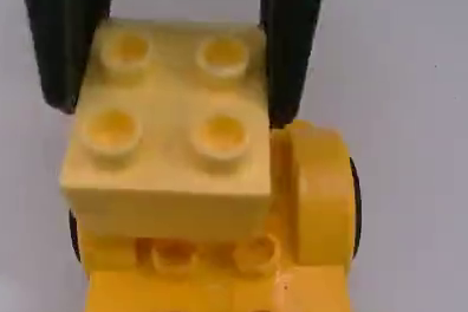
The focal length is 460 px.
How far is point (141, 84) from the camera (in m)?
0.080
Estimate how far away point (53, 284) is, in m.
0.111
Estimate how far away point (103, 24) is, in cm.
8.6
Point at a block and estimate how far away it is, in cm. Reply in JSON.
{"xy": [167, 158], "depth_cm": 7.4}
